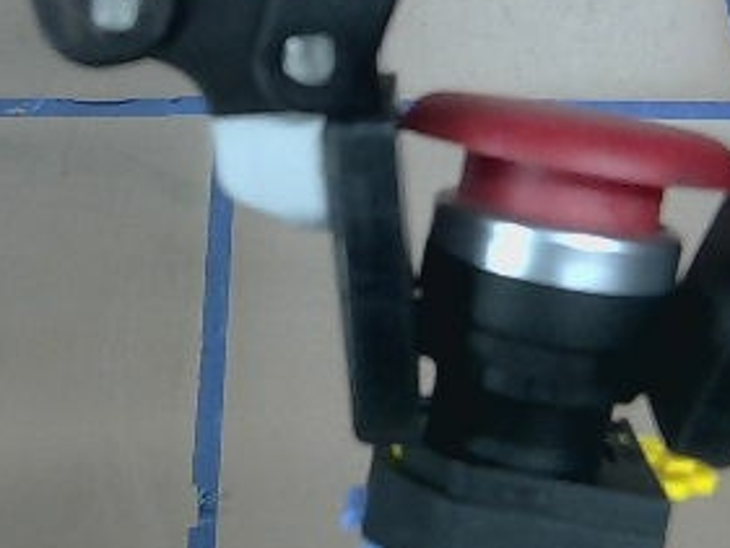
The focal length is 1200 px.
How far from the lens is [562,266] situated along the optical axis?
0.13 m

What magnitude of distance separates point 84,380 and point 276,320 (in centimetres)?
7.8

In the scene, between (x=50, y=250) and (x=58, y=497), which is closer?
(x=58, y=497)

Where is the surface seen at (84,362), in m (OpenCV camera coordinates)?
(-0.109, 0.034, 0.467)

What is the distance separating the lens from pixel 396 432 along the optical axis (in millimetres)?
136

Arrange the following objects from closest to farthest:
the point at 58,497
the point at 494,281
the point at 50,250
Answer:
1. the point at 494,281
2. the point at 58,497
3. the point at 50,250

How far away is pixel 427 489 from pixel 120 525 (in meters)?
0.33

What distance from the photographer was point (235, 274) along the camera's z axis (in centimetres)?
48.9

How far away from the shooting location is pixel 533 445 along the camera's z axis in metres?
0.13

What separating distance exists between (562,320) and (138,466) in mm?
344

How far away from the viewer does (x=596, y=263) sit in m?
0.13

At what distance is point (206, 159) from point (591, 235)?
1.319 ft

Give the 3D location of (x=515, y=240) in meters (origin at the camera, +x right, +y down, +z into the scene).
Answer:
(0.016, -0.004, 0.127)

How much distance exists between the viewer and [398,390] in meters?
0.13

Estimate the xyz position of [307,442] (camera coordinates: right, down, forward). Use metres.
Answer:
(-0.022, 0.063, 0.456)

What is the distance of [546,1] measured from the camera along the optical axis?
566mm

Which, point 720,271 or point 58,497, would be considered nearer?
point 720,271

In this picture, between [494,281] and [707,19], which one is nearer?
[494,281]

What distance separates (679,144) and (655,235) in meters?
0.01

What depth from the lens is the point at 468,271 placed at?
0.13 meters

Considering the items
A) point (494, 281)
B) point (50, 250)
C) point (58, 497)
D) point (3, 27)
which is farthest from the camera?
point (3, 27)

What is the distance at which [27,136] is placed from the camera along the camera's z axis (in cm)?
51.7

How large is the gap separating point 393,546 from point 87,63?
63 millimetres
